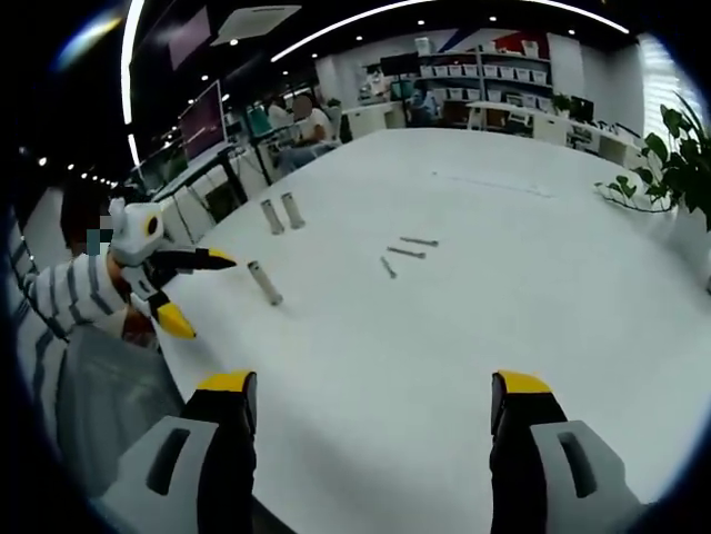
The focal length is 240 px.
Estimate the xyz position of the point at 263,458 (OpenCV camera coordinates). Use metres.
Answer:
(-0.087, 0.159, 0.138)

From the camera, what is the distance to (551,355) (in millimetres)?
154

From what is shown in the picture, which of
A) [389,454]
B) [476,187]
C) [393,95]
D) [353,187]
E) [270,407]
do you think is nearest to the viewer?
[389,454]

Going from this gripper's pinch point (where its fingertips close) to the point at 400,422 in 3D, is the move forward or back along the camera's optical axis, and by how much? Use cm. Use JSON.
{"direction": "forward", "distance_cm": 2.7}

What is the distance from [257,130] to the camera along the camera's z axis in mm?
1494

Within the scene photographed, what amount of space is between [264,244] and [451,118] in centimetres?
526.0

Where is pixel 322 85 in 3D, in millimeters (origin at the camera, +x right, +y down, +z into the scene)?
(-1060, -4503, 4303)

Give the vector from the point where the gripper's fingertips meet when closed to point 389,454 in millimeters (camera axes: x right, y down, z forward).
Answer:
(13, 72, 9)

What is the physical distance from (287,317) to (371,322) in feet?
0.322

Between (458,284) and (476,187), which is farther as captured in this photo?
(476,187)

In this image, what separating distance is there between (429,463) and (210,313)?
12.87 inches

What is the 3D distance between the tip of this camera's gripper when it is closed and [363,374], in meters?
0.069

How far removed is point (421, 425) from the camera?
14.7cm

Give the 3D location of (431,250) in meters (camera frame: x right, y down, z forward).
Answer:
(0.082, -0.026, 0.288)

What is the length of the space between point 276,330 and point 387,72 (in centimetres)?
419.3

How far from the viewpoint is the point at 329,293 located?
0.270m

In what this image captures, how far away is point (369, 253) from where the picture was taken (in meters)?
0.309

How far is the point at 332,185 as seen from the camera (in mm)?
529

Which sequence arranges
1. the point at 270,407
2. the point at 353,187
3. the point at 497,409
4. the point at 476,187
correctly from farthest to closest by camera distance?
the point at 353,187, the point at 476,187, the point at 270,407, the point at 497,409

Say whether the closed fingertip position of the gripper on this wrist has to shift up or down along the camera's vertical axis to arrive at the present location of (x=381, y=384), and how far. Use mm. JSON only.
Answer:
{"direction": "down", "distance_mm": 31}

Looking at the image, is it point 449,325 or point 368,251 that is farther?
point 368,251

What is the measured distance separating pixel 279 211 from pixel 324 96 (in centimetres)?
581.8

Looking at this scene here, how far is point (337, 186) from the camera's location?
0.515 m

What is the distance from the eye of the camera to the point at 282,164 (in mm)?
2006

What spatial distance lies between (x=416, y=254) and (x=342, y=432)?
0.706 ft

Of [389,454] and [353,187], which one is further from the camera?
[353,187]

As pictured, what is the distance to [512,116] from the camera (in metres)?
2.937
